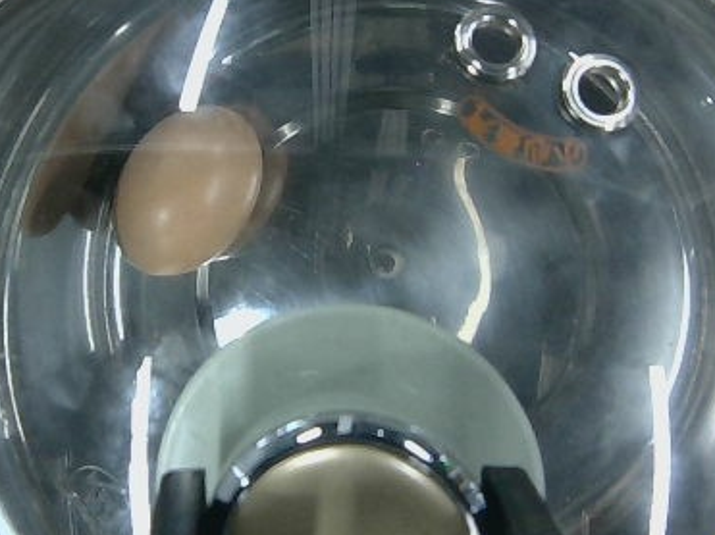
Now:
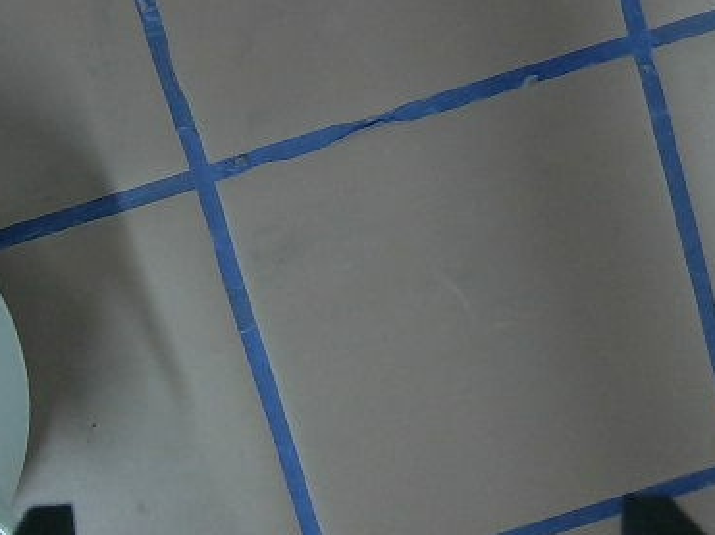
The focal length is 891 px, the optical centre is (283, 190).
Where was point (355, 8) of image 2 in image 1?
out of view
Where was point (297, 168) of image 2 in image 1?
out of view
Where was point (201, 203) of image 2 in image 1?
out of view
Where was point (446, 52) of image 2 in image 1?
out of view
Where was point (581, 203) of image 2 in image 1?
out of view
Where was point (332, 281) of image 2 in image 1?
out of view
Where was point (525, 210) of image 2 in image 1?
out of view
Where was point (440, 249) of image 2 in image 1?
out of view
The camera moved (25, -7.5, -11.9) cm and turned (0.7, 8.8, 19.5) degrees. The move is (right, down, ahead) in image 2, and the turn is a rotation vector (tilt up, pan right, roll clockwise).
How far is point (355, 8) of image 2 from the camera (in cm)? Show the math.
Match in image 1: out of view, so can't triangulate
Estimated depth: about 45.2 cm
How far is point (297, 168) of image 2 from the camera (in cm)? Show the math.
Match in image 1: out of view, so can't triangulate
Estimated depth: about 45.9 cm
